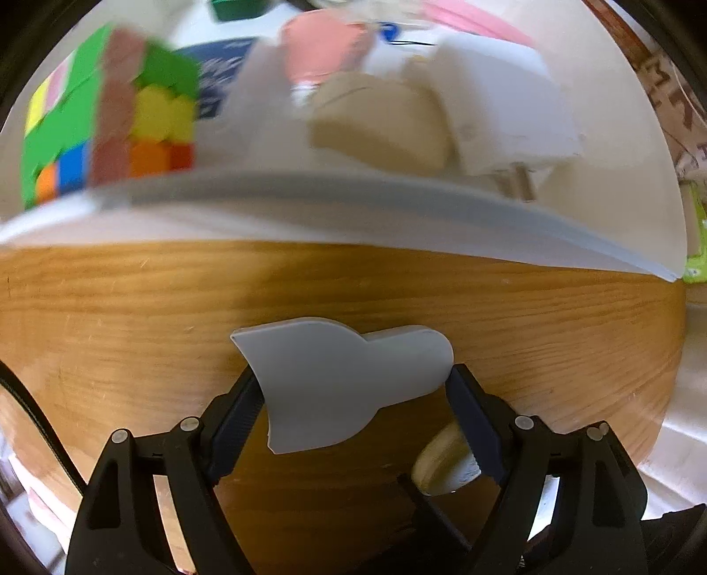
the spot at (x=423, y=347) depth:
9.8 cm
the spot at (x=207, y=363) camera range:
10.5 cm
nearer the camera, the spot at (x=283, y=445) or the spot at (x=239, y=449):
The spot at (x=239, y=449)
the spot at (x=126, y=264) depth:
9.9 cm
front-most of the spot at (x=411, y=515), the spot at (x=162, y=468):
The spot at (x=162, y=468)
